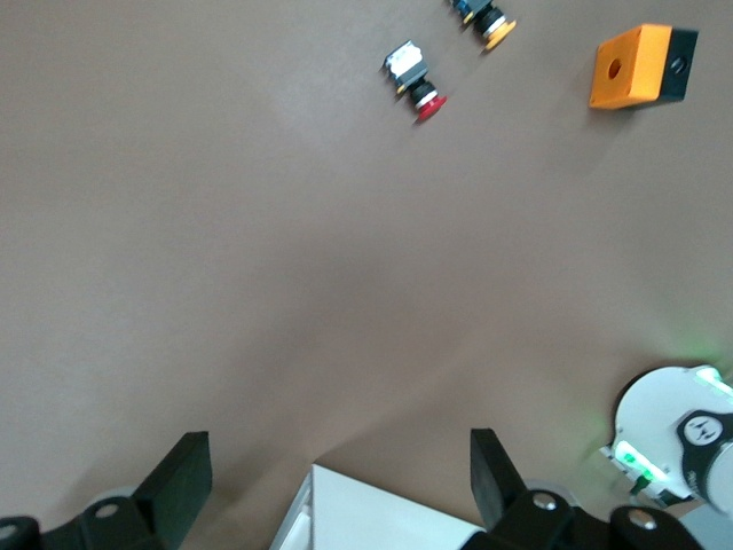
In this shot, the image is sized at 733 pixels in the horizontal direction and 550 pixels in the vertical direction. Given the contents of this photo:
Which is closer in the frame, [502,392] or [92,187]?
[92,187]

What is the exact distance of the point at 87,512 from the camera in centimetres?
10.3

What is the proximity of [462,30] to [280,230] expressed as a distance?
12.40 inches

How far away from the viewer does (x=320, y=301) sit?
0.560 metres

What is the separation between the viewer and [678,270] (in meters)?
0.611

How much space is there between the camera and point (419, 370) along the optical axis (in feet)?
1.961

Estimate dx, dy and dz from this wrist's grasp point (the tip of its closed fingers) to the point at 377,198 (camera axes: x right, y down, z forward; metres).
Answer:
(0.021, -0.155, 0.376)

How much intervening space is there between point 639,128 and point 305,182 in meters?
0.428

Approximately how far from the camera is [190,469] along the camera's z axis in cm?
13.3

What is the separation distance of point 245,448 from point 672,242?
0.644 meters

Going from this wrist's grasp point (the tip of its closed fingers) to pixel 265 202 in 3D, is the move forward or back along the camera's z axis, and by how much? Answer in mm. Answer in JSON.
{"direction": "forward", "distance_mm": 361}

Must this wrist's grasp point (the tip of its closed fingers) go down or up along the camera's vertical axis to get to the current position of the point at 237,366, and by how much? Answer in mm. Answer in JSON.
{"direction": "down", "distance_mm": 55}

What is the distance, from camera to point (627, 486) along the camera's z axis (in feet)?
2.250

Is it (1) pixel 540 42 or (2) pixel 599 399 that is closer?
(1) pixel 540 42

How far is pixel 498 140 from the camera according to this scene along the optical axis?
1.776 feet

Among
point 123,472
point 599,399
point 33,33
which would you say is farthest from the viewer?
point 599,399

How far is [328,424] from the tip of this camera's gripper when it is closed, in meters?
0.460

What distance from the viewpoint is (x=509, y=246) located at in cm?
57.4

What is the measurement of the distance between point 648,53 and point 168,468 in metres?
0.568

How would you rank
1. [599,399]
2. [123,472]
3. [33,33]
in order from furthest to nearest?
1. [599,399]
2. [123,472]
3. [33,33]

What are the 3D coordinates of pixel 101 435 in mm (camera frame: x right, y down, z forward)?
(-344, 205, 564)

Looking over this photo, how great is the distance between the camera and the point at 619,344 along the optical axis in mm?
626

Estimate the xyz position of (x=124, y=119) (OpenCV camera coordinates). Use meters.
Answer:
(-0.271, -0.174, 0.487)

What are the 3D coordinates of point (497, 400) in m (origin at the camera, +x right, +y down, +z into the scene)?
(0.181, 0.174, 0.623)

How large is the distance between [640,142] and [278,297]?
502 millimetres

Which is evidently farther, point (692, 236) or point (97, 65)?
point (692, 236)

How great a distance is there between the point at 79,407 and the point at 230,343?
207 mm
